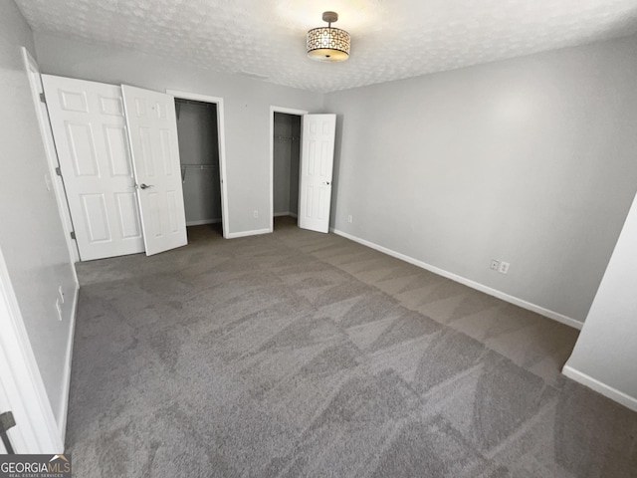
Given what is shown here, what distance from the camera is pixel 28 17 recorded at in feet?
7.72

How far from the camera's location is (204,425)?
146 centimetres

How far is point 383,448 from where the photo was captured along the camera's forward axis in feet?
4.56

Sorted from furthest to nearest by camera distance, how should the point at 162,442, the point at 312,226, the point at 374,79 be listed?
the point at 312,226 > the point at 374,79 > the point at 162,442

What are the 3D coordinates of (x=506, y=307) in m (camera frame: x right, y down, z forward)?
(1.96, 0.71, 2.84)

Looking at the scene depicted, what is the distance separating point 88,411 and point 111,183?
271cm

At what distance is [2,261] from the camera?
105cm

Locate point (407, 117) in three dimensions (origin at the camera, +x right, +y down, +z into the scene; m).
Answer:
(1.18, -1.61, 3.61)

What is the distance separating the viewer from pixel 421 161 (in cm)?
355

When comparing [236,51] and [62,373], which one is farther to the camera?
[236,51]

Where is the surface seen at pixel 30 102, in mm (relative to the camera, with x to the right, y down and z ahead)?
(-2321, -1102, 2193)

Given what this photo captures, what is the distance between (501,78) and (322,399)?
334 cm

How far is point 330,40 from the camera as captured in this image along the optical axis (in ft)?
6.99

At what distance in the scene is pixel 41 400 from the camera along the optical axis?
1.18 metres

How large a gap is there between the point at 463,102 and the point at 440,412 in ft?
10.1

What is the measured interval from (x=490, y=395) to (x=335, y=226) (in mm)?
3600

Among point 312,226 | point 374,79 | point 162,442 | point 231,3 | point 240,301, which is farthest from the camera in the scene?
point 312,226

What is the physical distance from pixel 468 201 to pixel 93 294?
4088 mm

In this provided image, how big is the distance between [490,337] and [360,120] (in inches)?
133

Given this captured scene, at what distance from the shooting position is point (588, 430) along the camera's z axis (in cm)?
154

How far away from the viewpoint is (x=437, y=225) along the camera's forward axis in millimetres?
3498

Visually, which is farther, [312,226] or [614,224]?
[312,226]

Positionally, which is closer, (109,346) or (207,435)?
(207,435)
